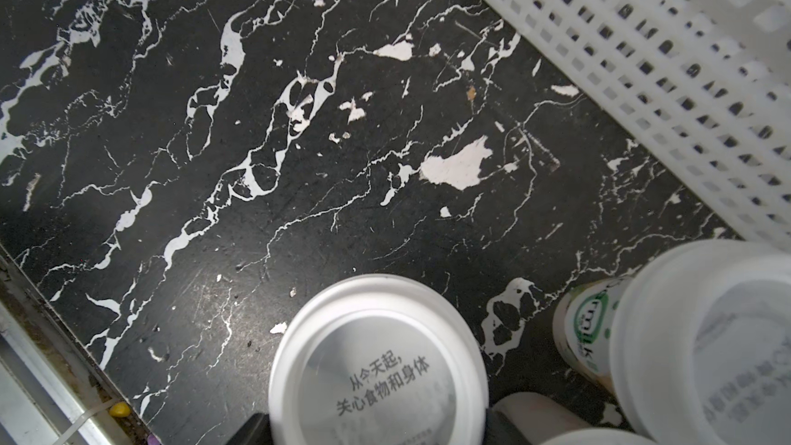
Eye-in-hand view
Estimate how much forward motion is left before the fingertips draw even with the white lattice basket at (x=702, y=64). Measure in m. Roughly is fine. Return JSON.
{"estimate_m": 0.06}
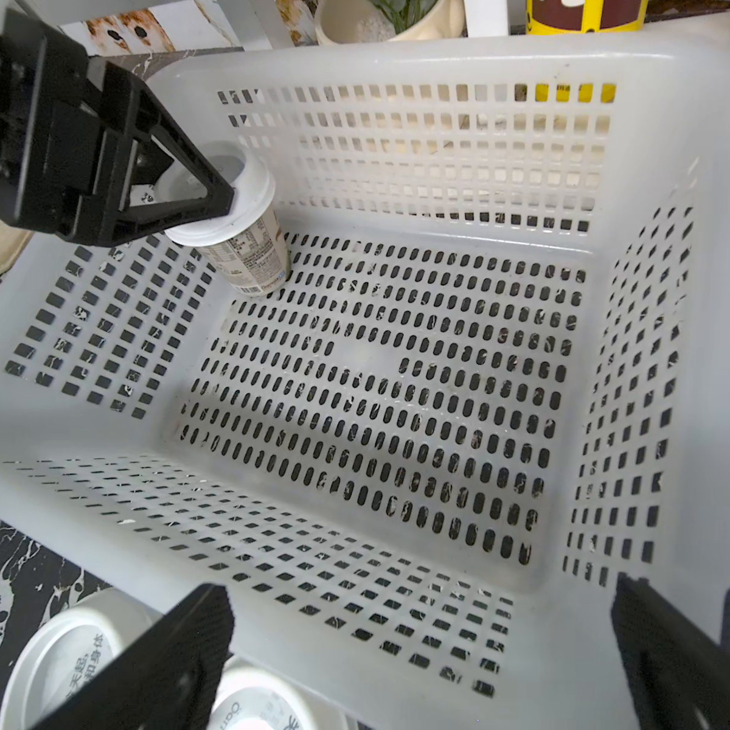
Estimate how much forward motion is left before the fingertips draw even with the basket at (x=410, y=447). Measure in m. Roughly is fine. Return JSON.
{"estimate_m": 0.14}
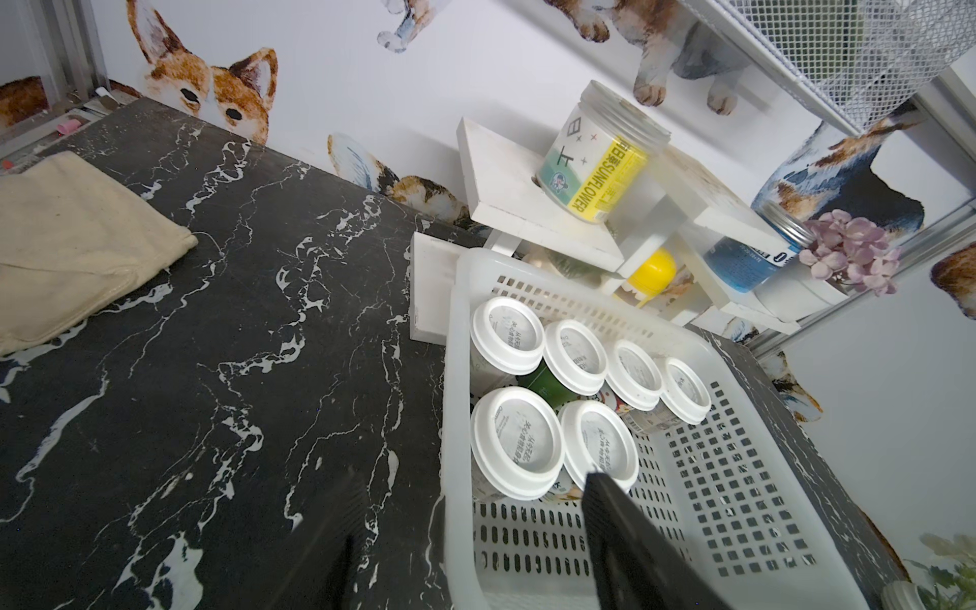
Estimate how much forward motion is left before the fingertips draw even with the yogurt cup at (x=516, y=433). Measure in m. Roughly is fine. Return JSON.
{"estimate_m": 0.11}
